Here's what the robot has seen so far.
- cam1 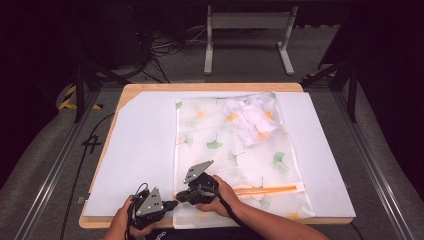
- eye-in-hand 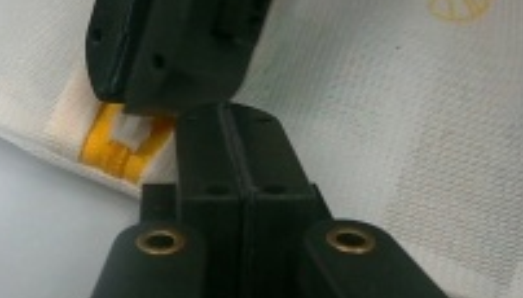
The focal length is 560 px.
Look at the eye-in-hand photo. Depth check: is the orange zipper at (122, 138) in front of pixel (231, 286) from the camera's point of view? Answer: no
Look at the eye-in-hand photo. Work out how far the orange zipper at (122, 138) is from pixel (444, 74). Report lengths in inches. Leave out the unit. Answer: 2.8
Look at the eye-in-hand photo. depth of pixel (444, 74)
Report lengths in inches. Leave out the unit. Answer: 5.1
